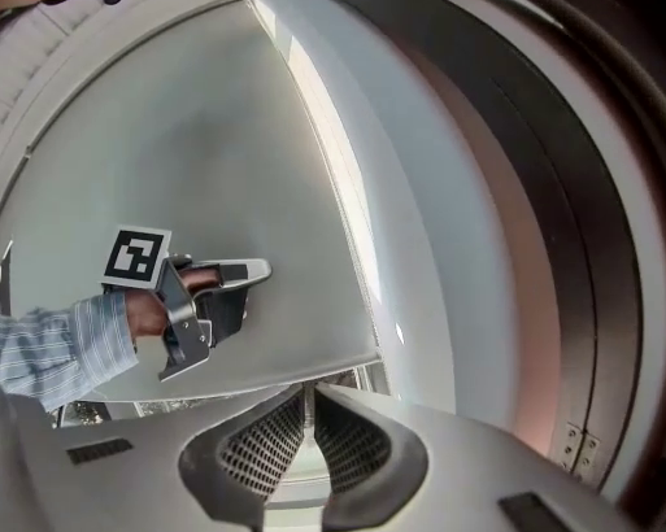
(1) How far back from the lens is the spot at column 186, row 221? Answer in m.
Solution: 0.250
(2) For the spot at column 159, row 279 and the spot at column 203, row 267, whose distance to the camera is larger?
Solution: spot at column 203, row 267
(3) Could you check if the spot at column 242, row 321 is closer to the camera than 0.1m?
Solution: no
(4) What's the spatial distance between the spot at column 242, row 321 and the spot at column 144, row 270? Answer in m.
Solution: 0.131
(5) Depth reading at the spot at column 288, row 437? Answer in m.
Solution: 0.074
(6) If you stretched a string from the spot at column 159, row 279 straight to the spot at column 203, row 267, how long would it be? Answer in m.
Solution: 0.049
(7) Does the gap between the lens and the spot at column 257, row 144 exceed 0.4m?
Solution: no
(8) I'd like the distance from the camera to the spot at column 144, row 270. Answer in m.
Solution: 0.140
